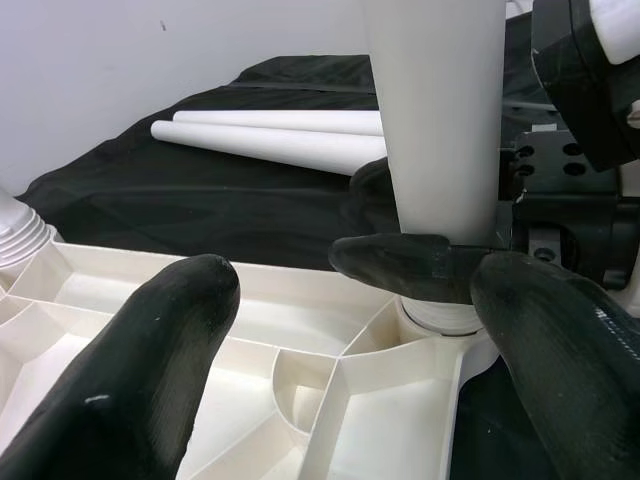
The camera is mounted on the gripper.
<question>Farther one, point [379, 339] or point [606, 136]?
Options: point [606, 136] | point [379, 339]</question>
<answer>point [379, 339]</answer>
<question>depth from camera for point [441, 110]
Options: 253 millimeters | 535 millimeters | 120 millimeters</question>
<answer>120 millimeters</answer>
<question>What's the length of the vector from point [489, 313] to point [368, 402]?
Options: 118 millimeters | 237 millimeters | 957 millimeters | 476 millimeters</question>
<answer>118 millimeters</answer>
